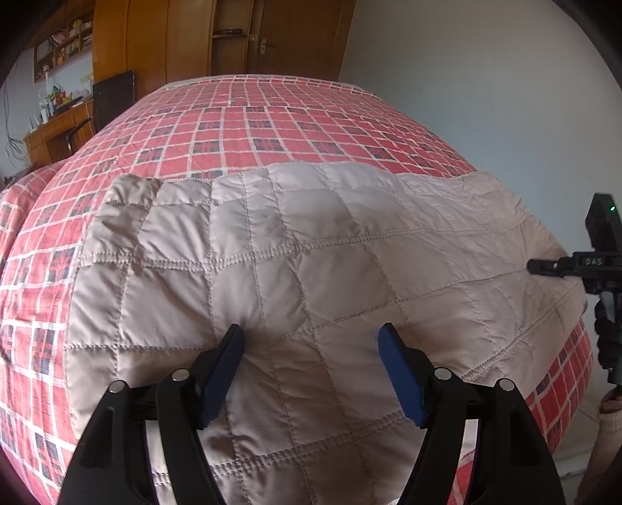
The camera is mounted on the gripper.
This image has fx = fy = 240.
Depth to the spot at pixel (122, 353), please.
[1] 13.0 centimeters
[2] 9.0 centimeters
2
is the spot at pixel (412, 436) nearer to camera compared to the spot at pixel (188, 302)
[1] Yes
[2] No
1
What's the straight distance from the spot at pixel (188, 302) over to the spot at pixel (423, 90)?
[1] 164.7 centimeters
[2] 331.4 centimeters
1
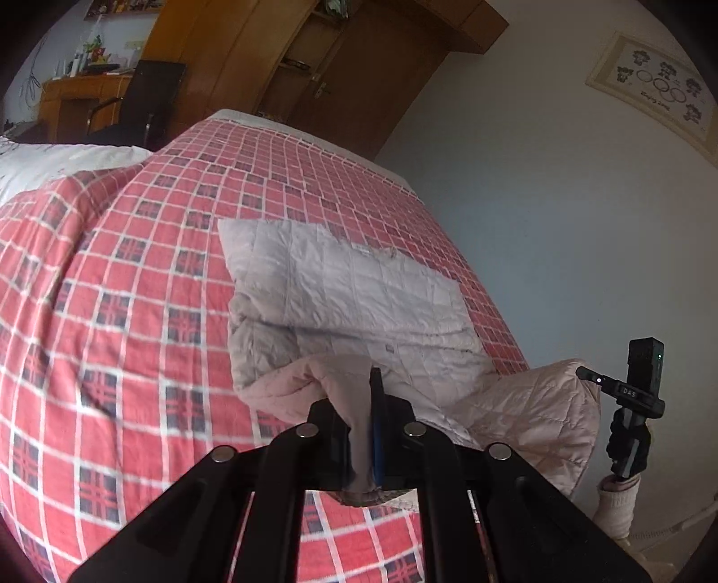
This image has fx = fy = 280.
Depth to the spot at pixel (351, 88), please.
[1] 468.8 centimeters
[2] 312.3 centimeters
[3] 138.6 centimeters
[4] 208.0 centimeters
4
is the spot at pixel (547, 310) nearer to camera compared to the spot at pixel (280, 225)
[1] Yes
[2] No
2
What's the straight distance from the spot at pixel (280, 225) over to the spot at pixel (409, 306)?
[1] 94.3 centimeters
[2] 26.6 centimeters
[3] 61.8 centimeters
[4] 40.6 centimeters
2
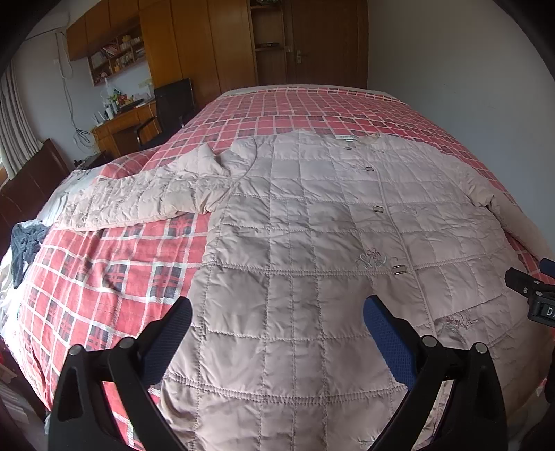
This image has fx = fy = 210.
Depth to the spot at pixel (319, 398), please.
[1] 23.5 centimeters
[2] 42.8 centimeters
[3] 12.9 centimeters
3
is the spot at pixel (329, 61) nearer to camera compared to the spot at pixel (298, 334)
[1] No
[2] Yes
1
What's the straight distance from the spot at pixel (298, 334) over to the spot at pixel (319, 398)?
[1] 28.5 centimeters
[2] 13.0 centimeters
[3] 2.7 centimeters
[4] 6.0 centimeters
4
